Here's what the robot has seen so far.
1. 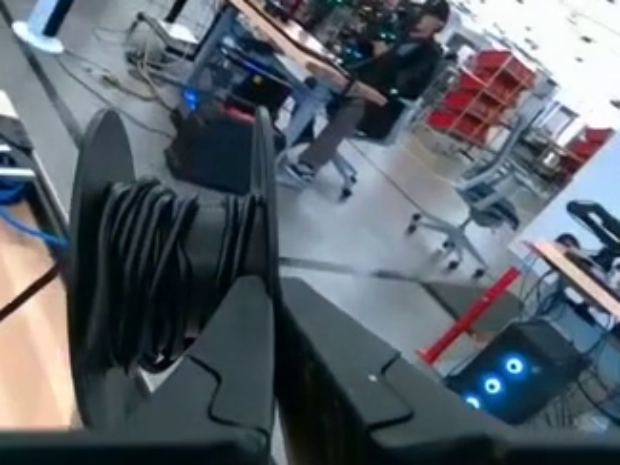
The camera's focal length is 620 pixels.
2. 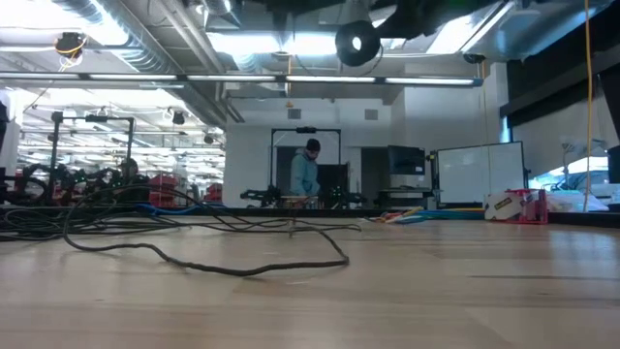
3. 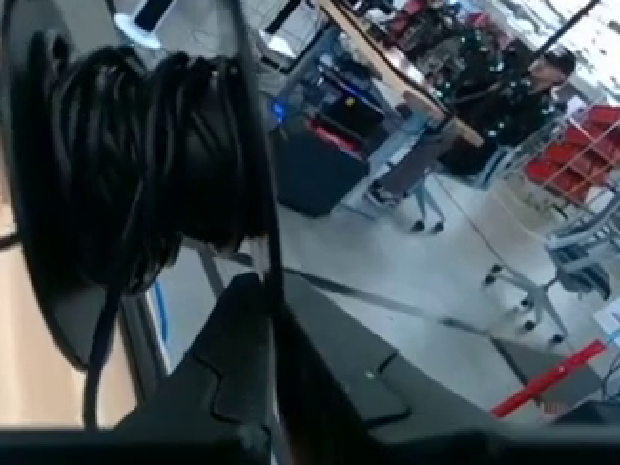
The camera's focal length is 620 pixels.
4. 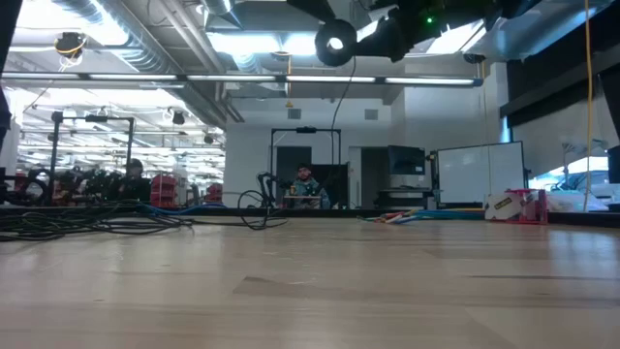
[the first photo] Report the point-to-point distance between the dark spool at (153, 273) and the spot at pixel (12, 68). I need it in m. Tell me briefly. Roughly 3.02 m.
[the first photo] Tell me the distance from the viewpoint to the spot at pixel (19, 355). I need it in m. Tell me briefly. Its depth is about 0.46 m.
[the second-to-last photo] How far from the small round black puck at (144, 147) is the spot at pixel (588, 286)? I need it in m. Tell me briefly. Roughly 4.44 m.
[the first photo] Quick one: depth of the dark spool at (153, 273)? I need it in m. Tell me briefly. The dark spool at (153, 273) sits about 0.12 m away.
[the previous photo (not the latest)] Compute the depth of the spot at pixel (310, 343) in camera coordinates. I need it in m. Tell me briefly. Somewhere near 0.08 m.
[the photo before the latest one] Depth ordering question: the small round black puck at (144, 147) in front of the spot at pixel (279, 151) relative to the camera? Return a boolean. True
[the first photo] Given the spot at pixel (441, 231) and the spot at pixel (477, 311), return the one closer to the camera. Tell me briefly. The spot at pixel (477, 311) is in front.
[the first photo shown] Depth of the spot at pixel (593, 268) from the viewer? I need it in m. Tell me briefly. That's 2.89 m.
